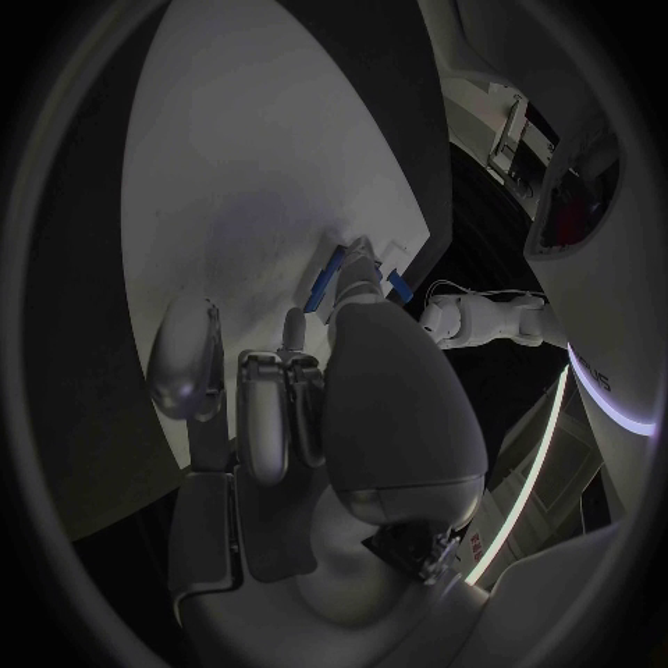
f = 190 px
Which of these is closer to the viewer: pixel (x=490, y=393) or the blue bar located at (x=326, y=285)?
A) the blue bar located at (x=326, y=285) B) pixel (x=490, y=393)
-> A
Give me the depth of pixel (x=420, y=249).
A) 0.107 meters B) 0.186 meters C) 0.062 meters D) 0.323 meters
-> D
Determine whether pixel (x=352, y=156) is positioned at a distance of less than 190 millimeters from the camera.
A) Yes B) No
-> A
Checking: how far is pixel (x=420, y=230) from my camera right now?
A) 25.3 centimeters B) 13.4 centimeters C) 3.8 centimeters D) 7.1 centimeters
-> A
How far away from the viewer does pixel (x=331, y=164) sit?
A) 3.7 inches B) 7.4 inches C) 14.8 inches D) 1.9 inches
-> A
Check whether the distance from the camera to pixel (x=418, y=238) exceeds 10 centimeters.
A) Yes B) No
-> A
